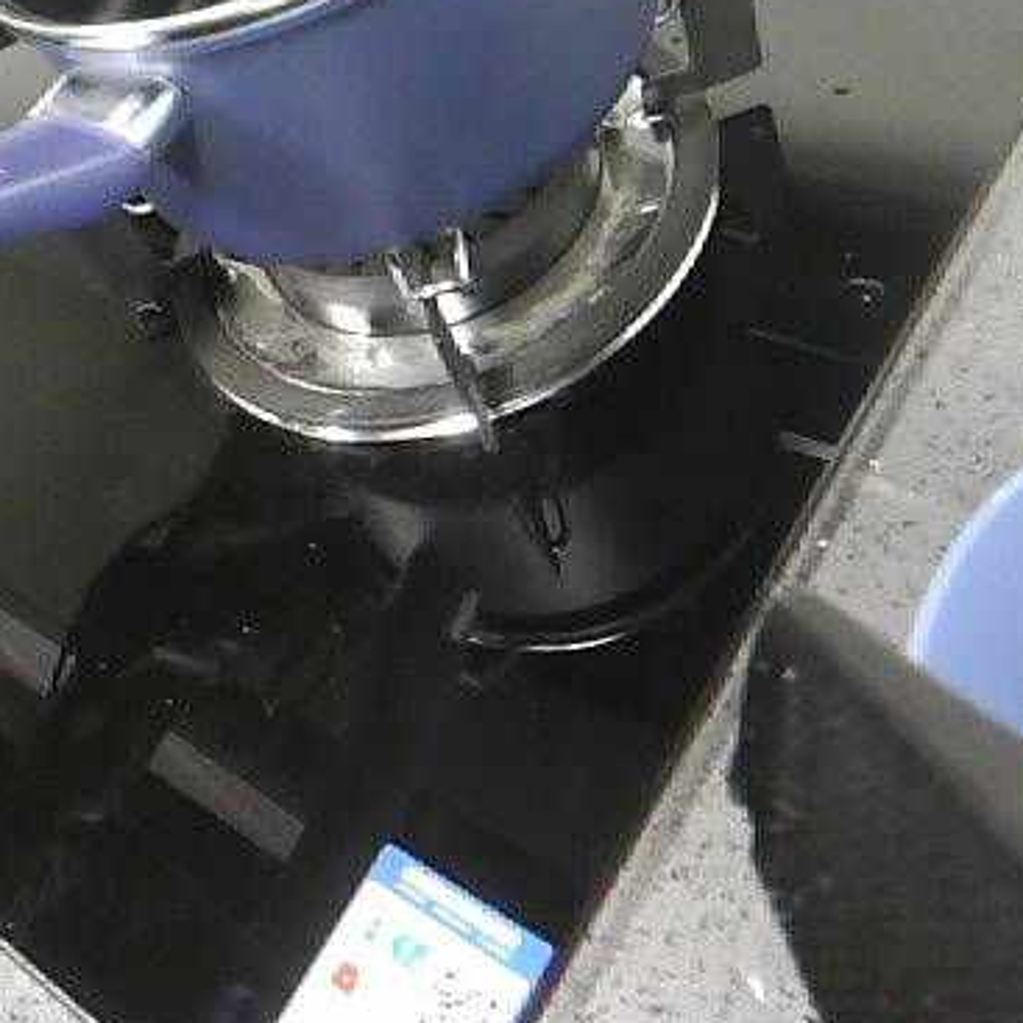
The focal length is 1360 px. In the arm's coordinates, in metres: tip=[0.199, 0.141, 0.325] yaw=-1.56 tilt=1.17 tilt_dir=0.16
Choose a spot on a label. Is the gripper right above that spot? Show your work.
Label: at (433, 965)
Spot straight below the gripper: below the image
Gap right in the image ≈ -0.054 m
Gap up in the image ≈ 0.053 m
Image right, in the arm's axes = (cos(yaw), sin(yaw)) = (cos(-1.56), sin(-1.56)) = (0.011, -1.000)
Image up, in the arm's axes = (-sin(yaw), cos(yaw)) = (1.000, 0.011)
Move = gap right × image right + gap up × image up = -0.054 × (0.011, -1.000) + 0.053 × (1.000, 0.011) = (0.052, 0.055) m
New position = tip + move = (0.199, 0.141) + (0.052, 0.055) = (0.251, 0.196) m
Distance to move = √(0.052² + 0.055²) = 0.076 m
Lined up (within 0.02 m)? 0.076 ≥ 0.02, so no
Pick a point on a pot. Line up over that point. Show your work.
Pot: at (405, 32)
Spot straight below the gripper: below the image
Gap right in the image ≈ -0.005 m
Gap up in the image ≈ 0.191 m
Image right, in the arm's axes = (cos(yaw), sin(yaw)) = (cos(-1.56), sin(-1.56)) = (0.011, -1.000)
Image up, in the arm's axes = (-sin(yaw), cos(yaw)) = (1.000, 0.011)
Move = gap right × image right + gap up × image up = -0.005 × (0.011, -1.000) + 0.191 × (1.000, 0.011) = (0.191, 0.007) m
New position = tip + move = (0.199, 0.141) + (0.191, 0.007) = (0.390, 0.148) m
Distance to move = √(0.191² + 0.007²) = 0.191 m
Lined up before the move (within 0.02 m)? 0.191 ≥ 0.02, so no
